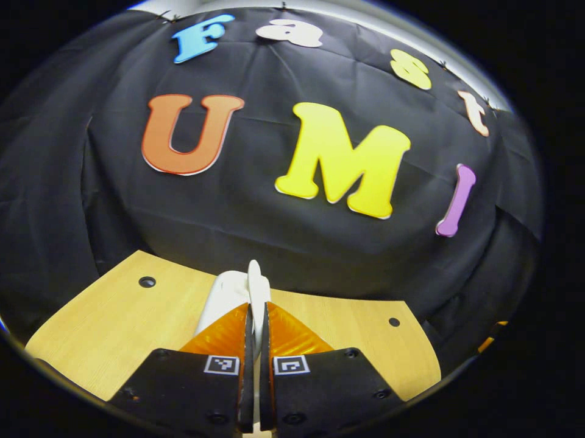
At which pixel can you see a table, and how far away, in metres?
(147, 281), 0.420 metres

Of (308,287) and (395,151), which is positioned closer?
(395,151)

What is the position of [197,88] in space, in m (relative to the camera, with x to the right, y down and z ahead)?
(-0.252, -0.439, 0.395)

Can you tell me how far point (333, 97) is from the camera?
0.43m

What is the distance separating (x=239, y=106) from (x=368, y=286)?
30.62 inches

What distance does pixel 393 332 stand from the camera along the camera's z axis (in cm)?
50.0

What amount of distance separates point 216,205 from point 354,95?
0.54 m

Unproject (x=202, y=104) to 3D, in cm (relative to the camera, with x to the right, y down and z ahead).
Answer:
(-23.7, -37.1, 41.7)

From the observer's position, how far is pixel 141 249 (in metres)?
0.54

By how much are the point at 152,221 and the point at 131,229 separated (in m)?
0.12

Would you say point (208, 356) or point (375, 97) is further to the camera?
point (375, 97)

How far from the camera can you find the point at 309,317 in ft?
1.71

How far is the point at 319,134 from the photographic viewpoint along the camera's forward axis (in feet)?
1.51

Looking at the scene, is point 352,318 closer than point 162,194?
No

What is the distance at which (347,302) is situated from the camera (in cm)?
63.4

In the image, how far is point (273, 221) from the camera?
0.53 meters

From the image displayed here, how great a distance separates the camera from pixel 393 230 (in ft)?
1.80

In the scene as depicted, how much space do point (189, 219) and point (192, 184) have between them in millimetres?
121
